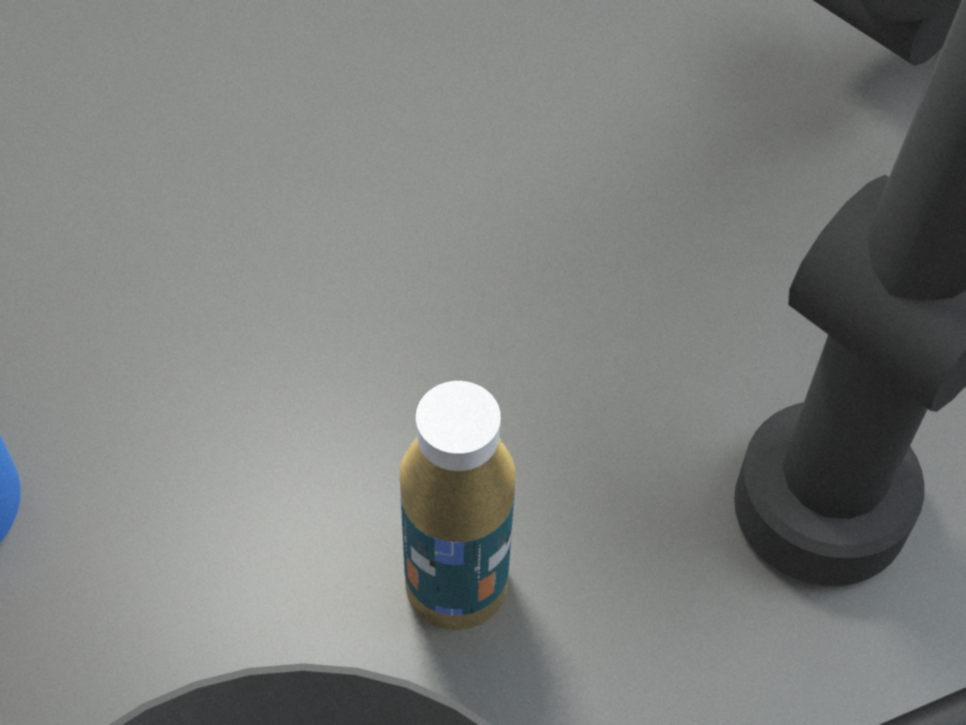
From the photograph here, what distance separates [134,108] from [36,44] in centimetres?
7.4

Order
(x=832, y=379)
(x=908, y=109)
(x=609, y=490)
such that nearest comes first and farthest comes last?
(x=832, y=379) < (x=609, y=490) < (x=908, y=109)

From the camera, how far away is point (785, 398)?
73.1 cm

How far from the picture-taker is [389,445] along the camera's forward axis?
2.340ft

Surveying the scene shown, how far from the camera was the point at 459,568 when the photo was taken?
615mm

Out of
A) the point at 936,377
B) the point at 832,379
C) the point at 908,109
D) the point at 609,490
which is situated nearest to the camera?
the point at 936,377

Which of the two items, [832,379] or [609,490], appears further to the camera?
[609,490]

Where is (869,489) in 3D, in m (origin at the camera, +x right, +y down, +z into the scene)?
(0.157, 0.052, 0.638)

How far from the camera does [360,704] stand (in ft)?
2.002

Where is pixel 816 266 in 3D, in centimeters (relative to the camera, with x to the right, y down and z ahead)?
(11.7, -3.4, 54.9)

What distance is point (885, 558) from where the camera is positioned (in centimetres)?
66.5

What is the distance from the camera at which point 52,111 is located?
0.821 m

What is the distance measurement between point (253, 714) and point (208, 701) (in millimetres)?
20

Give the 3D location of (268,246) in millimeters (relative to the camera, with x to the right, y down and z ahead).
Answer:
(-106, -57, 774)

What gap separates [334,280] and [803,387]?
230 millimetres

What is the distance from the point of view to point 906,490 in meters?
0.665

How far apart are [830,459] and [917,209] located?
0.148m

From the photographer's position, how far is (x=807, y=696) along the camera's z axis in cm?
65.1

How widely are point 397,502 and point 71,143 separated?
0.888 ft

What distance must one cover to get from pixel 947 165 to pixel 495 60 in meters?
0.400

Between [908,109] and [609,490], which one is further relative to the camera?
[908,109]

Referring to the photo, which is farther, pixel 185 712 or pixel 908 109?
pixel 908 109

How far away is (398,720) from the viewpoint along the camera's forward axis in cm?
60.9
